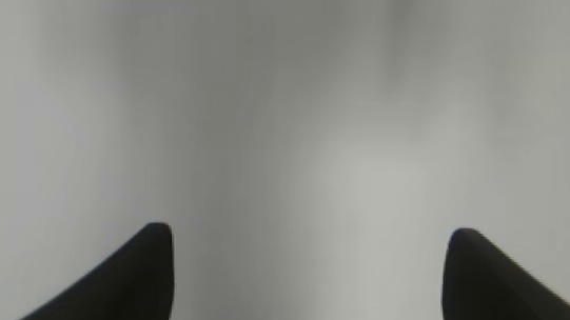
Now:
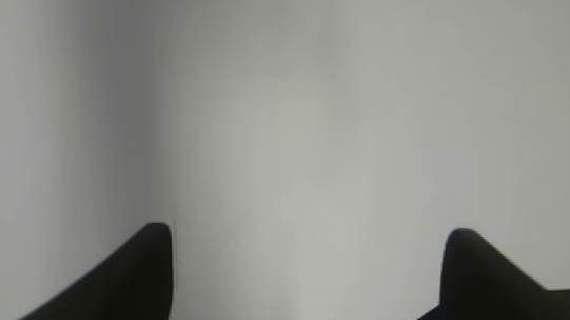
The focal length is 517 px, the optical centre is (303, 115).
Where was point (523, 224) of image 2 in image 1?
out of view
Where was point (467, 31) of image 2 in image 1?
out of view
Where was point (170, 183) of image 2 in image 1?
out of view
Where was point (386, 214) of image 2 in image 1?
out of view
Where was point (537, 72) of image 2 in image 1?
out of view
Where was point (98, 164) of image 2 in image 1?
out of view
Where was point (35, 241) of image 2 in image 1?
out of view
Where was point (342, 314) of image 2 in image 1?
out of view
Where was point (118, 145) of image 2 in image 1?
out of view
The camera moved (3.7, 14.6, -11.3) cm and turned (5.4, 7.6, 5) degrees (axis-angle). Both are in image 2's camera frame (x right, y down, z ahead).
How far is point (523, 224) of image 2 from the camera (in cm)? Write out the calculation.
Match in image 1: out of view, so can't triangulate
Estimated depth ~ 36.2 cm
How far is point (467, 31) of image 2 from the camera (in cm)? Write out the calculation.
Match in image 1: out of view, so can't triangulate
Estimated depth ~ 34.5 cm
